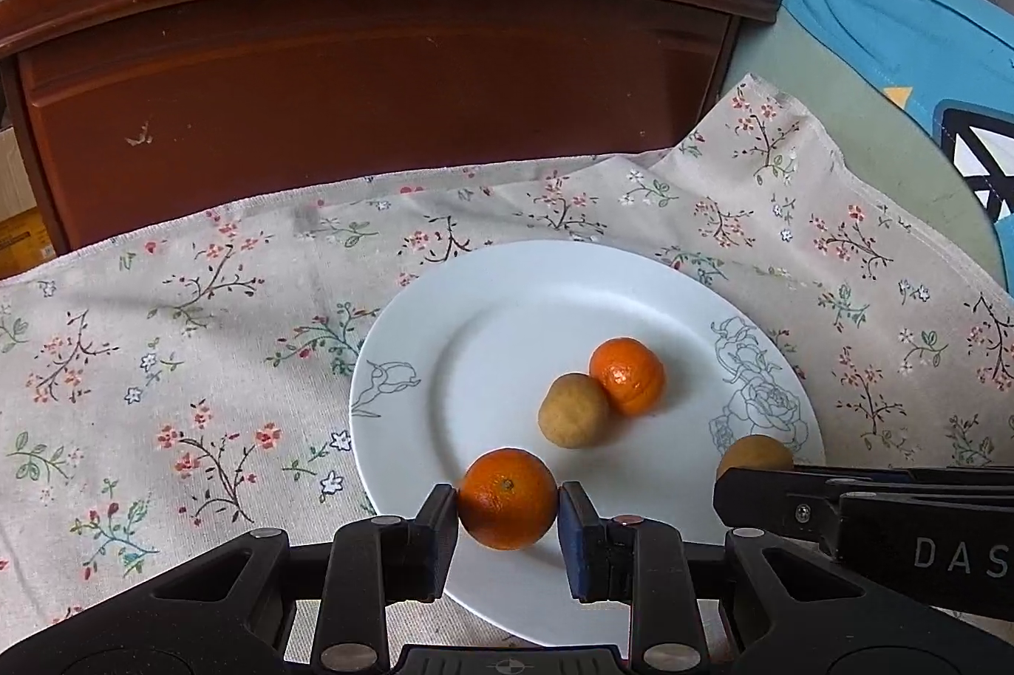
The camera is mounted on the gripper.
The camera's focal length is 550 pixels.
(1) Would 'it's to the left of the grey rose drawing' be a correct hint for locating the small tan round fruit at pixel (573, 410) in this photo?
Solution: yes
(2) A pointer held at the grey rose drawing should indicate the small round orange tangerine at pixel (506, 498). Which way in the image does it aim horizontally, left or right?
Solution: left
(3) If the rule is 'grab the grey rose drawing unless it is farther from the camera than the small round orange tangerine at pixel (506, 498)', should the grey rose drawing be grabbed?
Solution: no
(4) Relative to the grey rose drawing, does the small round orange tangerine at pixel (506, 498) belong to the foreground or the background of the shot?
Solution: the foreground
